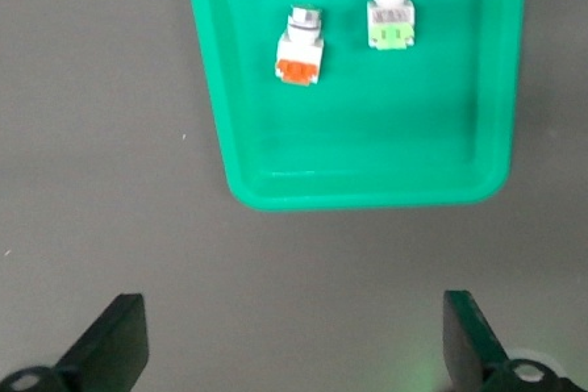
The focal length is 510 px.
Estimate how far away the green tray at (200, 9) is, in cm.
41.2
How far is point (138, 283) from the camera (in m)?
0.591
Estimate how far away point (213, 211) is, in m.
0.539
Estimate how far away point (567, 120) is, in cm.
47.2
